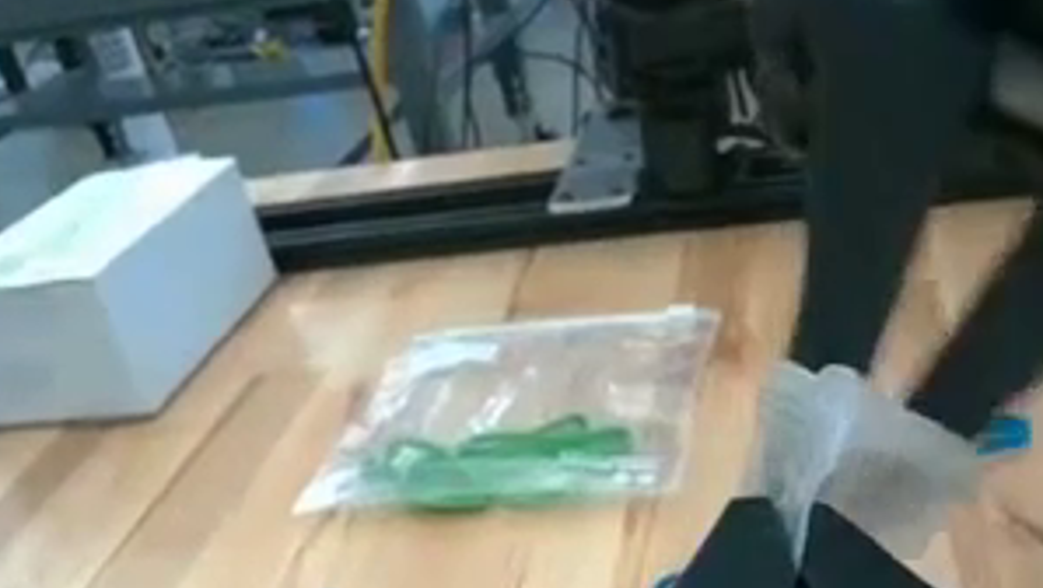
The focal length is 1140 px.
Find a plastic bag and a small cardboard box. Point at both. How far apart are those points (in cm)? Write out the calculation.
Plastic bag: pixel (523, 414), depth ≈ 51.4 cm
Small cardboard box: pixel (89, 302), depth ≈ 53.9 cm
Difference across the image ≈ 21.7 cm
Depth difference = 53.9 − 51.4 = 2.5 cm
Total distance = √(difference across the image² + depth difference²) = √(21.7² + 2.5²) = 21.8 cm
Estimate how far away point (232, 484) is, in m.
0.507
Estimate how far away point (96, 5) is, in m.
2.258
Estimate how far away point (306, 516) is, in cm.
47.6
